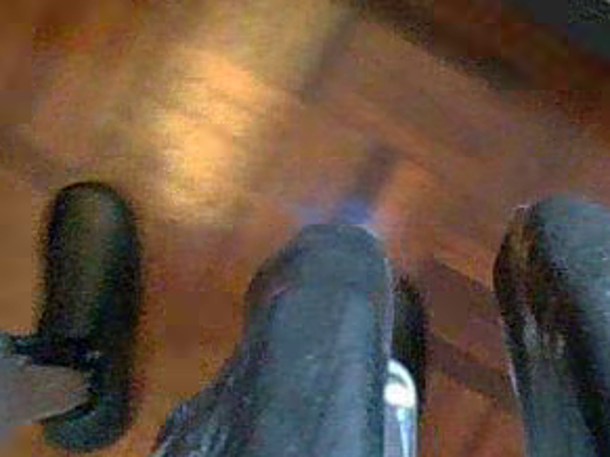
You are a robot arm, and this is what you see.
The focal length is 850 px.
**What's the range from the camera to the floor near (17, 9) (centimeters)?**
Approx. 68.2cm

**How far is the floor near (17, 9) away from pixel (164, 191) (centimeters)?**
Approx. 17.0cm

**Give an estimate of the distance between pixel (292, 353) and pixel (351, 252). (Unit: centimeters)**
Approx. 2.1cm

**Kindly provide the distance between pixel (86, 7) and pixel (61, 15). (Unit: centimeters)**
Approx. 2.0cm

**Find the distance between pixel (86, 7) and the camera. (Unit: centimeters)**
Approx. 67.3cm

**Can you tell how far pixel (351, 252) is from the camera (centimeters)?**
Approx. 8.8cm

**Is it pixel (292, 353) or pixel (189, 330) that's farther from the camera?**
Pixel (189, 330)

